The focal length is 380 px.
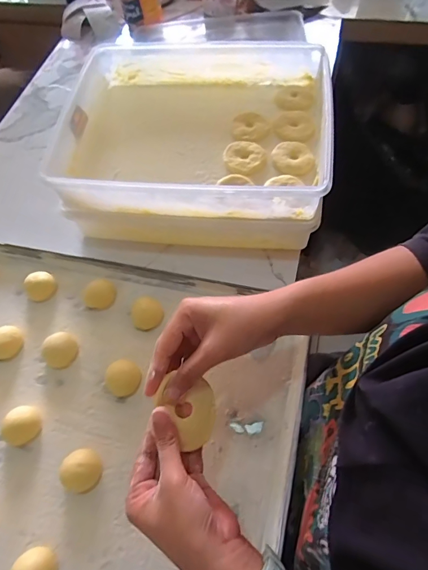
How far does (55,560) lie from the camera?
1.276ft

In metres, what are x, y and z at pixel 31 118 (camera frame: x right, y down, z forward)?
(-0.348, -0.317, 0.725)

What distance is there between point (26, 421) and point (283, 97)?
569mm

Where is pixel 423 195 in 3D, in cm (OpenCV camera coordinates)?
(50.6, -21.7, 92.0)

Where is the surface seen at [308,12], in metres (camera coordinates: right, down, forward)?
(0.194, -0.561, 0.782)

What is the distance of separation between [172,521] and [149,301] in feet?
0.898

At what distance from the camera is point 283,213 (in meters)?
0.471

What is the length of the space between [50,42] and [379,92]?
3.047 ft

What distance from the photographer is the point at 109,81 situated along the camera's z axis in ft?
2.064

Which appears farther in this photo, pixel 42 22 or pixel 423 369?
pixel 42 22

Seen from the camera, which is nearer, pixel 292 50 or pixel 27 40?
pixel 292 50

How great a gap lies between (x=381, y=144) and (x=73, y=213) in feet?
2.825

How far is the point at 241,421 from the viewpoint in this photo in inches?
17.28

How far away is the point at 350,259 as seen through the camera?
1427 mm

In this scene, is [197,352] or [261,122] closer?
[197,352]

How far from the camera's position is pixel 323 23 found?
795 millimetres

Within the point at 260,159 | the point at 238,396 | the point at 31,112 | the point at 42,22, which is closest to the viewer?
the point at 238,396

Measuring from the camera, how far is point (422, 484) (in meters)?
0.198

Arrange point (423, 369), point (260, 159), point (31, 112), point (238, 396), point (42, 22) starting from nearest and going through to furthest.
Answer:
1. point (423, 369)
2. point (238, 396)
3. point (260, 159)
4. point (31, 112)
5. point (42, 22)

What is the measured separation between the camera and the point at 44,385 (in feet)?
1.562

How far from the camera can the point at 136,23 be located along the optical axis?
0.812 metres

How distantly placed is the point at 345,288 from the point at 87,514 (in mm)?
354

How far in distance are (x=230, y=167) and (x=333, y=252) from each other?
99.3cm
